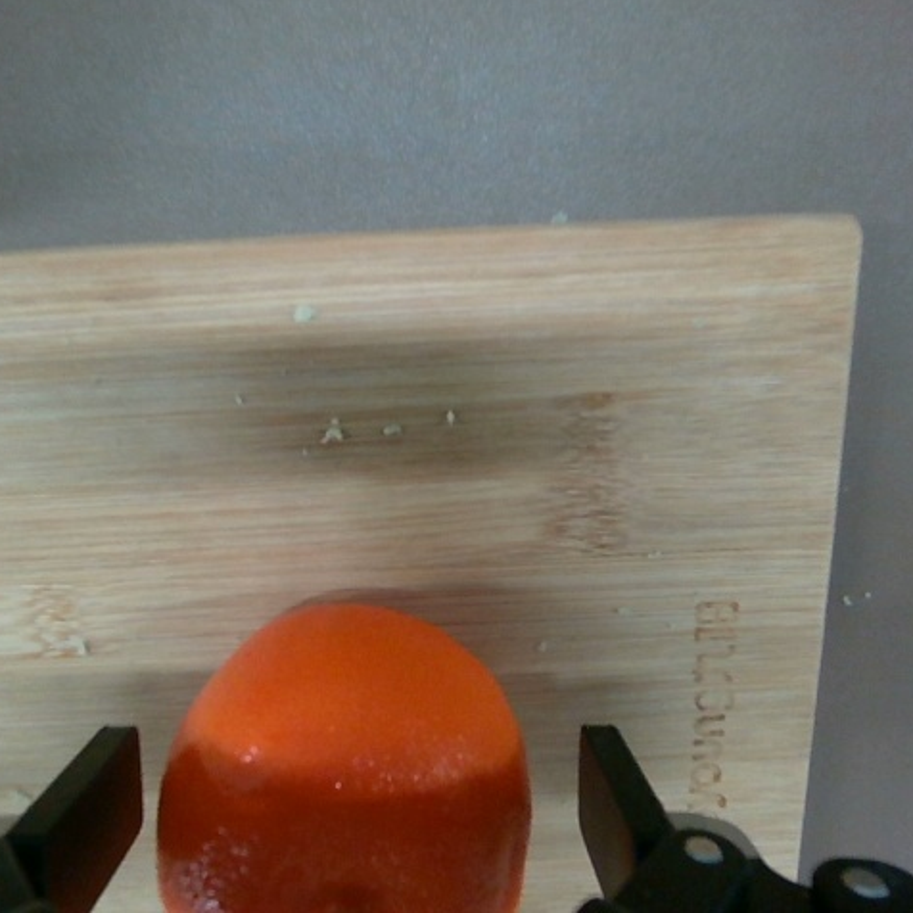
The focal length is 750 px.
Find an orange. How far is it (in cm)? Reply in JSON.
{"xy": [346, 760], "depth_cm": 12.3}
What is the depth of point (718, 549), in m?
0.167
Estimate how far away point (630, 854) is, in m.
0.113
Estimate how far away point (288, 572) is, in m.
0.167
